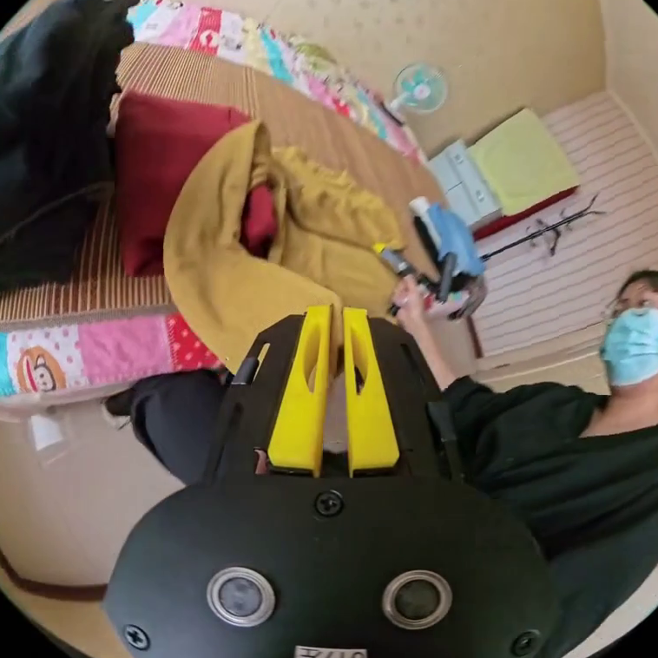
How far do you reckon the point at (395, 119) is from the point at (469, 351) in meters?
2.89
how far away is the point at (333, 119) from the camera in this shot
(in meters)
0.88
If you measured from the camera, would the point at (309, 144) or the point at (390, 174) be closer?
point at (309, 144)
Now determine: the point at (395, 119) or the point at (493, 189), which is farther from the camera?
point at (493, 189)
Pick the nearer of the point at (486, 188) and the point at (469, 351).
point at (486, 188)
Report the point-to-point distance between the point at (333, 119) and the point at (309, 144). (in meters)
0.38
